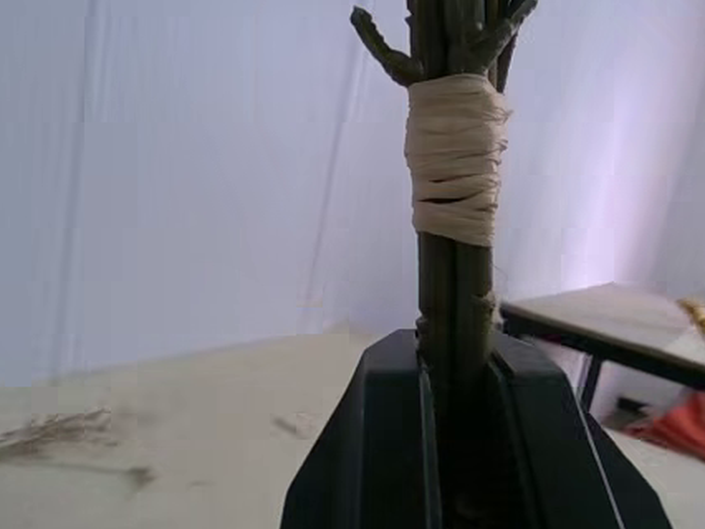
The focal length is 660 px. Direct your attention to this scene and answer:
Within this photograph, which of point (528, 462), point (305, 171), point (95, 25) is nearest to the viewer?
point (528, 462)

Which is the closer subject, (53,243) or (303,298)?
(53,243)

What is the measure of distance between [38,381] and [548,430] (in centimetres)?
62.2

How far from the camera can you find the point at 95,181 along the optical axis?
62.1 cm

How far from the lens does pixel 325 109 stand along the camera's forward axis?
32.89 inches

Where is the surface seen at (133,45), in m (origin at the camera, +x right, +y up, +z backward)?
(-0.197, 0.197, -0.618)

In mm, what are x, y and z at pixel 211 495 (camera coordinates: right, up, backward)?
(-103, -169, -474)

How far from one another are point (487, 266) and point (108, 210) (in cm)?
61.1

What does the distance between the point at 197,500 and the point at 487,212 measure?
43.9 centimetres

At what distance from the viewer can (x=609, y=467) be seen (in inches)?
2.52

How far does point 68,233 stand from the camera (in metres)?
0.615

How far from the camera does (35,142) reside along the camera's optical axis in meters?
0.574

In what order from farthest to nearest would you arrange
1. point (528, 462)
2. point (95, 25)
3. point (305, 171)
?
point (305, 171), point (95, 25), point (528, 462)

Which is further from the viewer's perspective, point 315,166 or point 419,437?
point 315,166

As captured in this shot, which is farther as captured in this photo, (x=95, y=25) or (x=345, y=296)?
(x=345, y=296)

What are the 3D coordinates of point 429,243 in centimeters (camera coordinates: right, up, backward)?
(1.0, 0.3, -8.2)

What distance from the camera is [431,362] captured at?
3.23 inches

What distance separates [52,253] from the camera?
1.993 ft

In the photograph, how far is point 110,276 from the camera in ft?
2.156

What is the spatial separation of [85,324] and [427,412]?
64.2cm

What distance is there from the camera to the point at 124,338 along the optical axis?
2.260ft

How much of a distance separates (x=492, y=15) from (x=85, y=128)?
0.583 m

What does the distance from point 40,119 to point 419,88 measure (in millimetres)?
567
